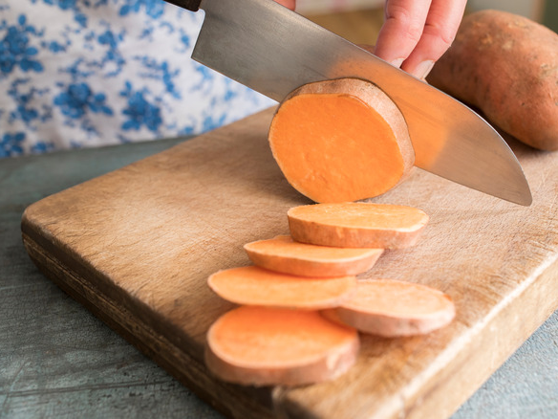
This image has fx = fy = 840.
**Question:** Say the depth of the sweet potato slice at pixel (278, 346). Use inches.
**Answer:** 14.3

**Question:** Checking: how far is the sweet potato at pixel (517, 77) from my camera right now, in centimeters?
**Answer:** 55.3

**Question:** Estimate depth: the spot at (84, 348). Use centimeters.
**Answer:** 44.5

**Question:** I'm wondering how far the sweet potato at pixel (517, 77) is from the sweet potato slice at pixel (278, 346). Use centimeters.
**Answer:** 28.2

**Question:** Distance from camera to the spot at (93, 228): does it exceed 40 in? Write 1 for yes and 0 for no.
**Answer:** 0

